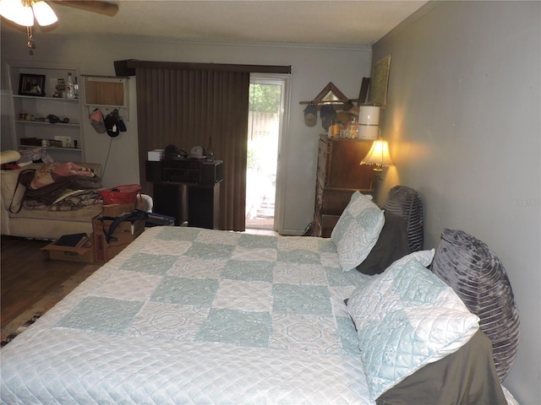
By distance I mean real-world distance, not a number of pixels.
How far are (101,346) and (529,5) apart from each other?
210cm

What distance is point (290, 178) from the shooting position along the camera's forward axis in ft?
16.1

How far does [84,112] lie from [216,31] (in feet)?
6.75

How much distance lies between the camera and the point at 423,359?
3.89 ft

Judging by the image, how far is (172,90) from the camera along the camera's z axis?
470cm

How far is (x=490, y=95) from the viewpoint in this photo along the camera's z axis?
182 centimetres

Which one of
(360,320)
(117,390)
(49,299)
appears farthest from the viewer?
(49,299)

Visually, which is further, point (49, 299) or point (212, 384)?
point (49, 299)

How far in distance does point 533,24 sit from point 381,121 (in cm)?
227

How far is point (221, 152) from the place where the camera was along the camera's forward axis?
15.8 ft

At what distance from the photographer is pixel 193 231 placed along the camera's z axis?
9.17 ft

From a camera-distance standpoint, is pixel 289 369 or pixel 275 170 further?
pixel 275 170

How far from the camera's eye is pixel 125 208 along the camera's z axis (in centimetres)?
404

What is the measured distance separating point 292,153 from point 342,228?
7.79ft

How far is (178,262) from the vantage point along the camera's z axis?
7.31 ft

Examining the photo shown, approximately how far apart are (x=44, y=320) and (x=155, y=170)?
3000 millimetres

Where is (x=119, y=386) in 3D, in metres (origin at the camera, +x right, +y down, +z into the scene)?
(-0.49, 0.60, 1.28)

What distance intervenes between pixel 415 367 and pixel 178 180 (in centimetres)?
365

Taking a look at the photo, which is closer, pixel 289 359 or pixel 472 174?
pixel 289 359

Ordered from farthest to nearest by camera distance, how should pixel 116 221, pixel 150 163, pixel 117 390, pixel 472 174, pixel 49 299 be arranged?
pixel 150 163, pixel 116 221, pixel 49 299, pixel 472 174, pixel 117 390

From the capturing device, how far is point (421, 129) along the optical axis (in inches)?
107

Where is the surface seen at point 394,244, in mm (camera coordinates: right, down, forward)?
(704, 238, 2248)

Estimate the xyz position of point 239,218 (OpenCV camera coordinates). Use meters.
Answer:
(-0.39, 0.21, 4.99)
